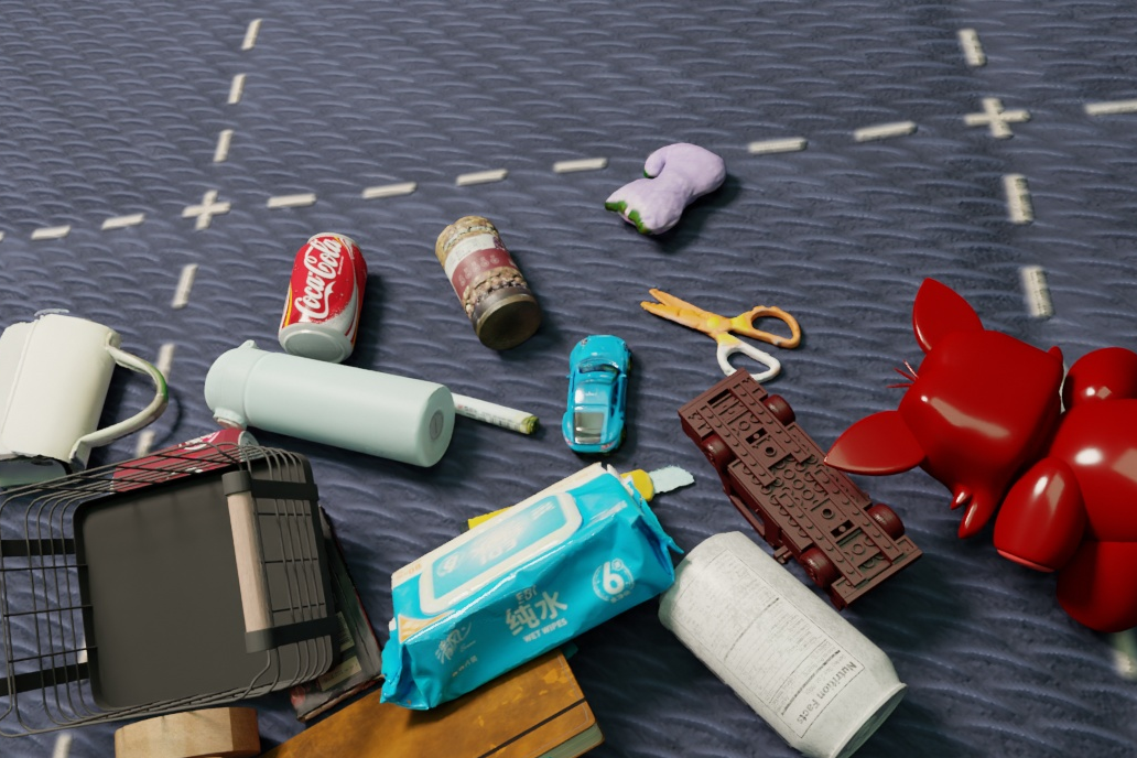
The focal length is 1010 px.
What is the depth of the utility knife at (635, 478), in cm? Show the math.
Edge pixels: (469, 519), (689, 485)
True size across the line of sight ≈ 16.2 cm
Apparent size = √((689 − 469)² + (519 − 485)²) = 223 px
Depth = focal length × true size ÷ apparent size = 1010 × 16.2 ÷ 223 = 73.4 cm
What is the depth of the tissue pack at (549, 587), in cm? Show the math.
Edge pixels: (381, 701), (678, 547)
True size across the line of sight ≈ 22.1 cm
Apparent size = √((678 − 381)² + (701 − 547)²) = 335 px
Depth = focal length × true size ÷ apparent size = 1010 × 22.1 ÷ 335 = 66.6 cm
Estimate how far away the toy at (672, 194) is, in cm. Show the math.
Edge pixels: (705, 148), (630, 224)
True size across the line of sight ≈ 9.0 cm
Apparent size = √((705 − 630)² + (224 − 148)²) = 107 px
Depth = focal length × true size ÷ apparent size = 1010 × 9.0 ÷ 107 = 85.0 cm
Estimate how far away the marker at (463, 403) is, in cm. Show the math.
Edge pixels: (404, 379), (537, 421)
True size across the line of sight ≈ 11.1 cm
Apparent size = √((537 − 404)² + (421 − 379)²) = 139 px
Depth = focal length × true size ÷ apparent size = 1010 × 11.1 ÷ 139 = 80.7 cm
